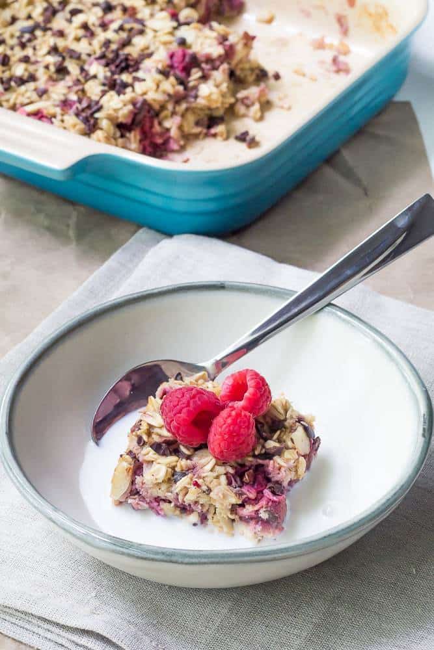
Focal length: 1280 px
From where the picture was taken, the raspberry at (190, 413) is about 46cm away.
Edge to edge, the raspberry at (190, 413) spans 2cm.
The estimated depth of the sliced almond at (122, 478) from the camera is 47cm.
